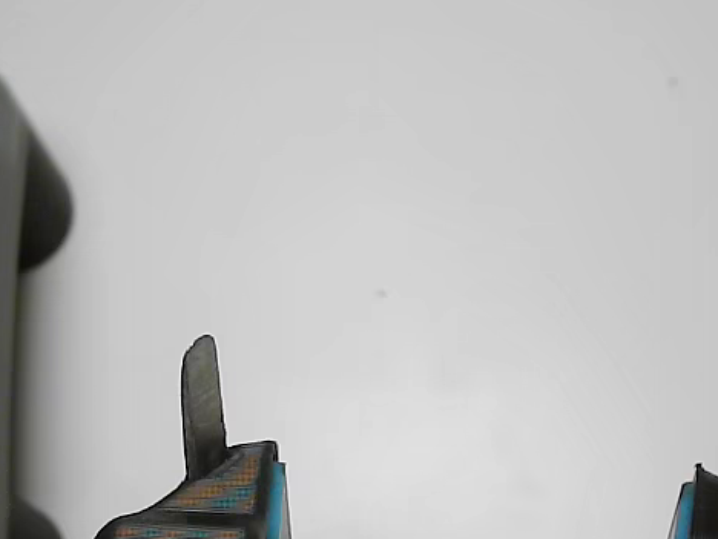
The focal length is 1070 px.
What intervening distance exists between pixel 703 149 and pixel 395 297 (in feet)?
0.367

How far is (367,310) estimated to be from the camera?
1.029 ft

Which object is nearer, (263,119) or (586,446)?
(586,446)

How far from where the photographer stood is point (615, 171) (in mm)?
326

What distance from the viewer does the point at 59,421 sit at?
308 millimetres

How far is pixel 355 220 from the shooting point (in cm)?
32.8

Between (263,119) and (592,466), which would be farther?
(263,119)

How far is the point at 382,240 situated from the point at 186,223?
63 millimetres

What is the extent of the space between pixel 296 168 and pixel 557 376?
0.351 feet

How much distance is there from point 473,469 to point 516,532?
22 mm

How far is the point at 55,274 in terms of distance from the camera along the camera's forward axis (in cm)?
33.1

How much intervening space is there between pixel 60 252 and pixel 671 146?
20.1cm

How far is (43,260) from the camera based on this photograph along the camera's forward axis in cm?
33.2

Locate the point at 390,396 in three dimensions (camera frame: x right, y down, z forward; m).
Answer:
(0.009, 0.036, 0.301)

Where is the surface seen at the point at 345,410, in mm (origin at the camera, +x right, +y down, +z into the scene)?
(-4, 40, 301)

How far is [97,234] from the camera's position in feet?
1.101

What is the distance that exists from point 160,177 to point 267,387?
0.084 metres

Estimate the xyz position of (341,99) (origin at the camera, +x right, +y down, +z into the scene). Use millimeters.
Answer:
(-6, -56, 348)

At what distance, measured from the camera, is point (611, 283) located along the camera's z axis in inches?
12.17

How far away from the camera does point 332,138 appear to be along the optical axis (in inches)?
13.45
